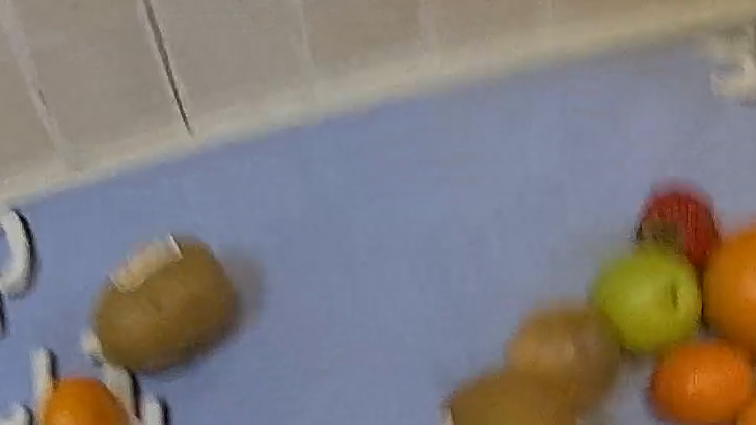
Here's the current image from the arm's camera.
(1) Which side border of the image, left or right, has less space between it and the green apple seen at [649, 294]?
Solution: right
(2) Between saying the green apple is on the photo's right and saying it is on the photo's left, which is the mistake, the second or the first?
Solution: the second
